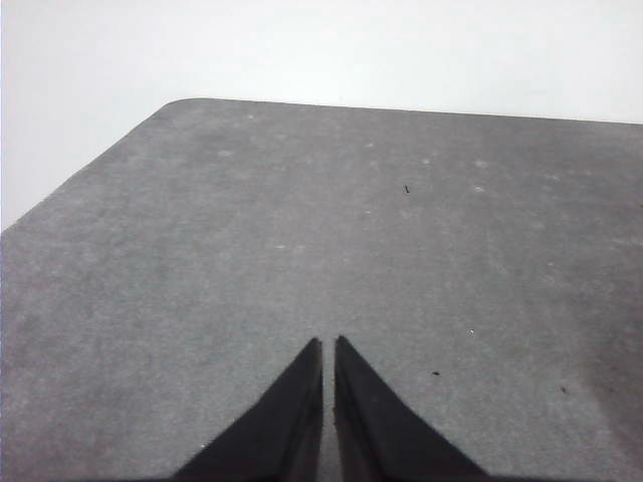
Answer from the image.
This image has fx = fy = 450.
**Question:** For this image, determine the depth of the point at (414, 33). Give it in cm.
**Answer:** Roughly 65.7 cm.

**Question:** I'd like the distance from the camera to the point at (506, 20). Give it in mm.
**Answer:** 643 mm from the camera.

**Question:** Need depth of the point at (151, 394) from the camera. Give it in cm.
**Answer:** Roughly 25.1 cm from the viewpoint.

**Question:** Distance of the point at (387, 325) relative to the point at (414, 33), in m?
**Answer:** Looks like 0.508 m.

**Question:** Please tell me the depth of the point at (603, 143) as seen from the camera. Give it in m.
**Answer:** It's roughly 0.621 m from the lens.

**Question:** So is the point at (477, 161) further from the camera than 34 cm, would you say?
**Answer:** Yes

